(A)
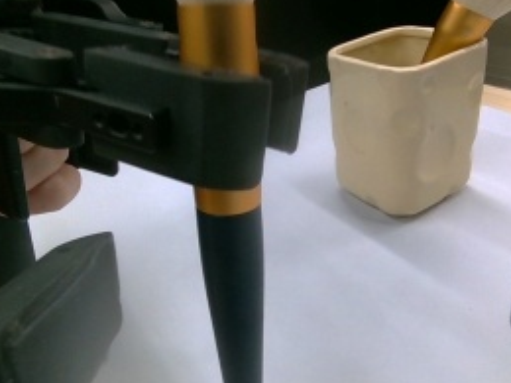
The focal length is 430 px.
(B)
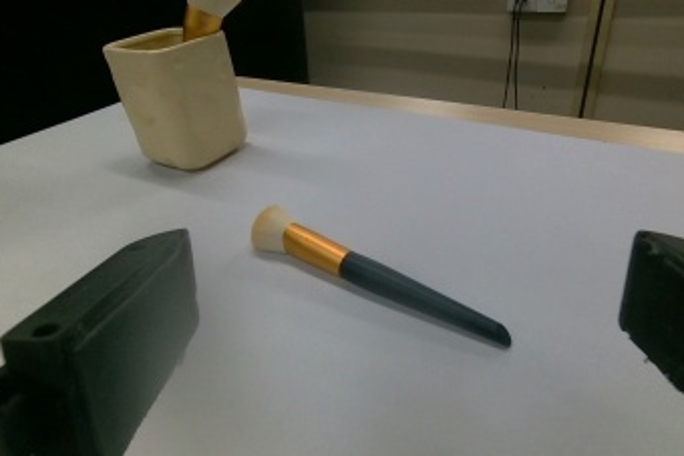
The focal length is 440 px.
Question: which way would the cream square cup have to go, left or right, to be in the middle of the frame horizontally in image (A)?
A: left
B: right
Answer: A

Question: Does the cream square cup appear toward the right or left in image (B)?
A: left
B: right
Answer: A

